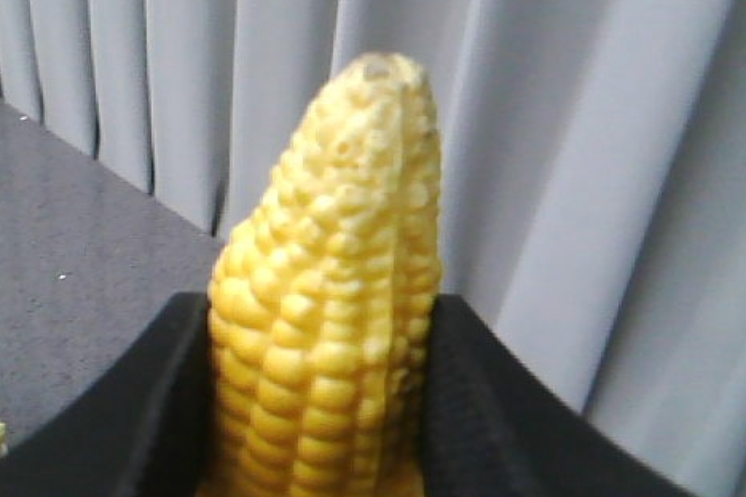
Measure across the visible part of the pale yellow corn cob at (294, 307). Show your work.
Physical span: about 2.9 cm
Opposite edges: (213, 304), (428, 314)
Span in the image = sqrt((428 - 213)^2 + (314 - 304)^2) = 215 px
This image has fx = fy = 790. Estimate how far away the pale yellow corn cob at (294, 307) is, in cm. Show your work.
Depth = focal length * physical span / span in the image = 790 * 2.9 / 215 = 10.7 cm
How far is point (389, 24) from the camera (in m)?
0.637
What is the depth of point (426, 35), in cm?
63.3
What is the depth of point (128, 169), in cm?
103.7
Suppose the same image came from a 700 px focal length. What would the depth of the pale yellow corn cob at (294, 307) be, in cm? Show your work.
Depth = focal length * physical span / span in the image = 700 * 2.9 / 215 = 9.4 cm
